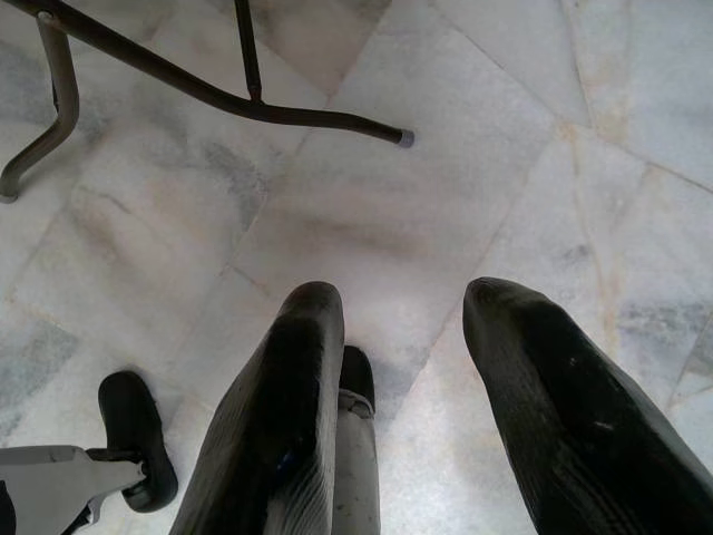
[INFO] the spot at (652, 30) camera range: 72 cm.
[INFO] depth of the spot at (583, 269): 67 cm.
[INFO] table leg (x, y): (224, 100)
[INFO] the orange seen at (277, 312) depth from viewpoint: Not in view.
